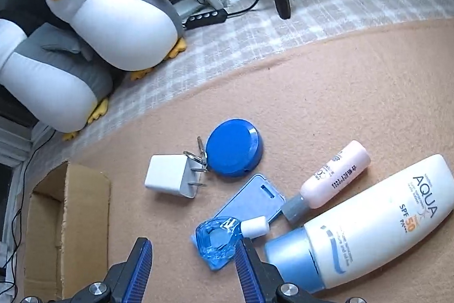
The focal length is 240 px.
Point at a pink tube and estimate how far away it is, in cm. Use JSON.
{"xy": [332, 181], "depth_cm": 13.5}
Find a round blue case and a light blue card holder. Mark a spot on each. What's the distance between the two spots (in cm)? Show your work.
Round blue case: pixel (234, 148), depth ≈ 19.1 cm
Light blue card holder: pixel (251, 202), depth ≈ 17.9 cm
Gap across the image ≈ 4.4 cm
Depth gap = 19.1 - 17.9 = 1.2 cm
Straight-line distance = √(gap across the image² + depth gap²) = √(4.4² + 1.2²) = 4.6 cm
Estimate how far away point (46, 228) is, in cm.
34.3
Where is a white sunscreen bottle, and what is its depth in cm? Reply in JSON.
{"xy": [372, 223], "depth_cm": 10.5}
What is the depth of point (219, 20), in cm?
27.1
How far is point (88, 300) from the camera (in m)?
0.070
